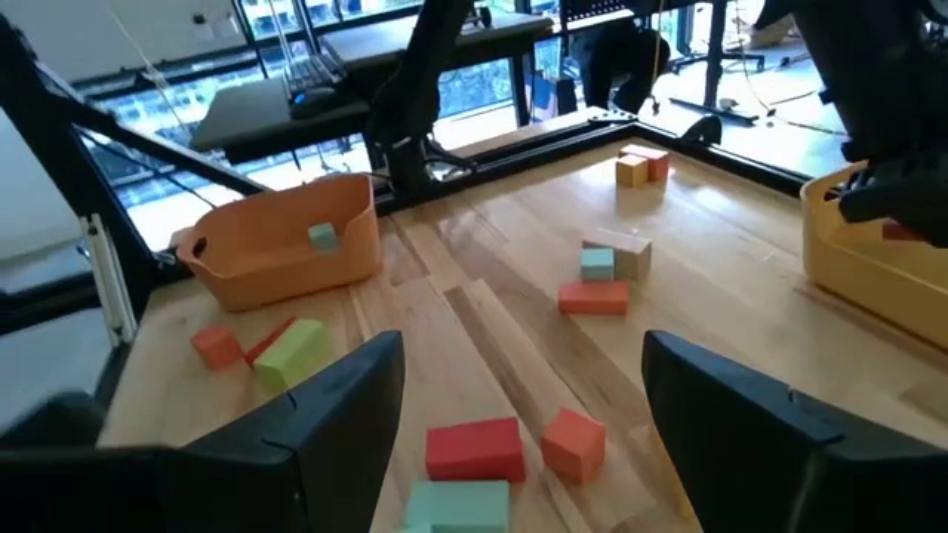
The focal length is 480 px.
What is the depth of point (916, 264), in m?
0.400
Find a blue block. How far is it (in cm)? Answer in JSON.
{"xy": [323, 239], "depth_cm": 57.9}
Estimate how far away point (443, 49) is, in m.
0.535
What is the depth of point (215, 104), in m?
1.167
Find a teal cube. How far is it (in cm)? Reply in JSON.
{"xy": [452, 505], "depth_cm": 28.1}
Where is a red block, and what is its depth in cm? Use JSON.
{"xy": [476, 450], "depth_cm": 29.6}
